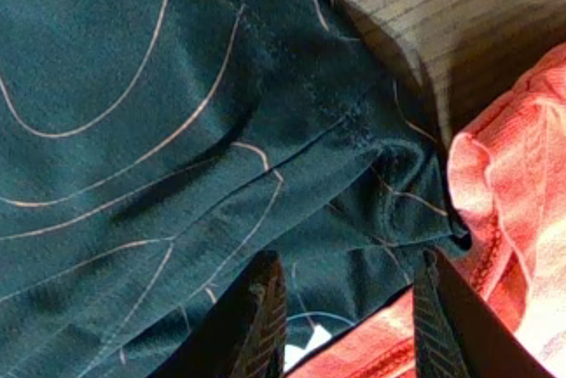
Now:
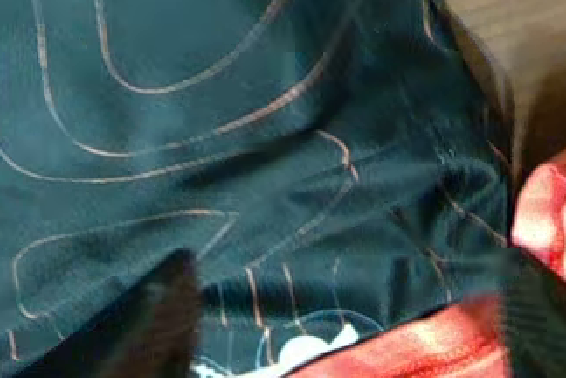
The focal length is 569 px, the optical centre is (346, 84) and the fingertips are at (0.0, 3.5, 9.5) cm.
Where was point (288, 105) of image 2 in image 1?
[199, 122]
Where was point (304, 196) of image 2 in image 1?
[237, 208]
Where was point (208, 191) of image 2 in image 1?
[141, 221]
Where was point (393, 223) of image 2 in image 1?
[337, 217]
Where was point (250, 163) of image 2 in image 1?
[175, 186]
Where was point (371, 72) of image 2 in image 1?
[273, 74]
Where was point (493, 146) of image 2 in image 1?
[411, 123]
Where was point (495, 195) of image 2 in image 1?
[426, 170]
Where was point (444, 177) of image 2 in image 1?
[374, 162]
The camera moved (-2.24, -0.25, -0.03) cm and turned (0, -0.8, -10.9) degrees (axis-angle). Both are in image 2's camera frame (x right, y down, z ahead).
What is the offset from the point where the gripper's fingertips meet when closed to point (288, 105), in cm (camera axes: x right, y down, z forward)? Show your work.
In image 1: (199, 122)
Lens distortion: small
Without the rotation = (199, 122) rotated by (0, 0.8, 10.9) degrees = (203, 94)
Disparity in x = 203 − 288 = -85 px
Pixels from centre = 203 − 346 = -143 px
Depth = (focal length × move right − pixels from centre × move ahead) / disparity = (569 × (-2.24) − (-143) × (-0.03)) / (-85) = (-1274.56 − 4.29) / (-85) = -1278.85 / (-85) = 15.0 cm
Right of the camera = (x − centre x) × depth / focal length = (288 − 346) × 15.0 / 569 = -1.5 cm
Down from the camera = (y − centre y) × depth / focal length = (105 − 84) × 15.0 / 569 = 0.6 cm
From the fingertips = (right, down, depth) − fingertips = (-1.5, 0.6, 15.0) − (0.0, 3.5, 9.5) = (-1.5, -2.9, 5.5) cm
Between the fingers? no
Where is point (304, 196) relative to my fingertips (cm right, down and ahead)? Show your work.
In image 1: (237, 208)
Lens distortion: small
Without the rotation = (237, 208) rotated by (0, 0.8, 10.9) degrees = (224, 186)
Disparity in x = 224 − 304 = -80 px
Pixels from centre = 224 − 346 = -122 px
Depth = (focal length × move right − pixels from centre × move ahead) / disparity = (569 × (-2.24) − (-122) × (-0.03)) / (-80) = (-1274.56 − 3.66) / (-80) = -1278.22 / (-80) = 16.0 cm
Right of the camera = (x − centre x) × depth / focal length = (304 − 346) × 16.0 / 569 = -1.2 cm
Down from the camera = (y − centre y) × depth / focal length = (196 − 84) × 16.0 / 569 = 3.1 cm
From the fingertips = (right, down, depth) − fingertips = (-1.2, 3.1, 16.0) − (0.0, 3.5, 9.5) = (-1.2, -0.4, 6.5) cm
Between the fingers? no
